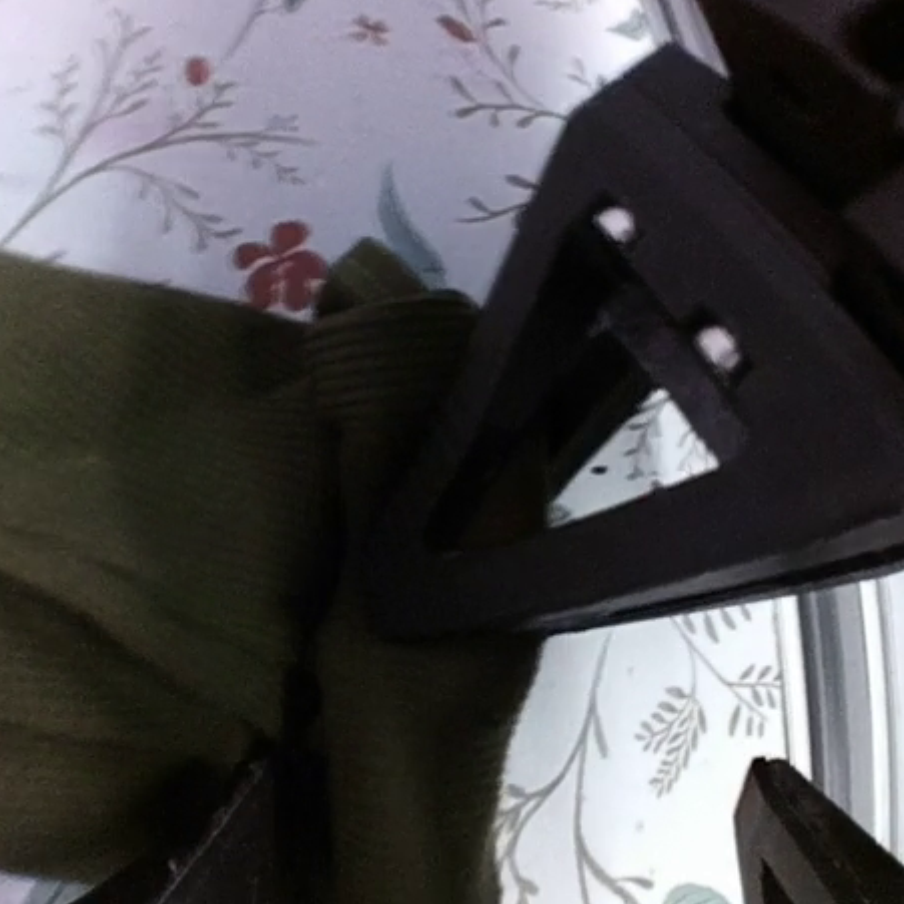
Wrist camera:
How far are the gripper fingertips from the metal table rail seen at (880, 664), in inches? 6.2 inches
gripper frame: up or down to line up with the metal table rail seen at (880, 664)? down
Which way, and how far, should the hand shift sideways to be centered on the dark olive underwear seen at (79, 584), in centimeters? left by 6.1 centimeters
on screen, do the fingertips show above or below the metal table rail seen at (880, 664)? below
